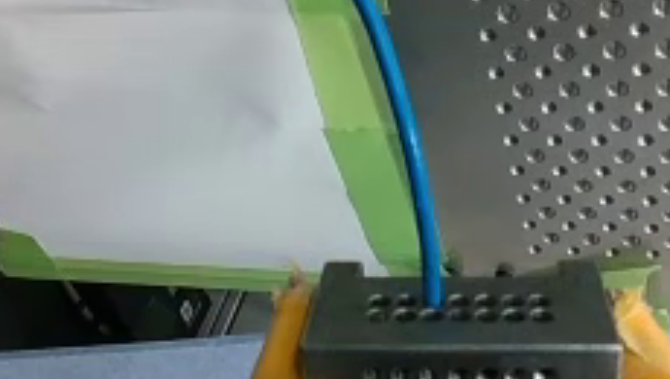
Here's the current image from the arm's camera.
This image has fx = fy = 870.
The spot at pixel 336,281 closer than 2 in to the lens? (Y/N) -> N
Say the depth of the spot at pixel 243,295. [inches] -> 45.7
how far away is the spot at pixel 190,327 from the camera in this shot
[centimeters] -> 110.1
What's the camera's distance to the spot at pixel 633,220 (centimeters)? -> 41.0
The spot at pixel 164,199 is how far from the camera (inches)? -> 20.5
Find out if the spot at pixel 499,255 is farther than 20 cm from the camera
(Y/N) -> Y
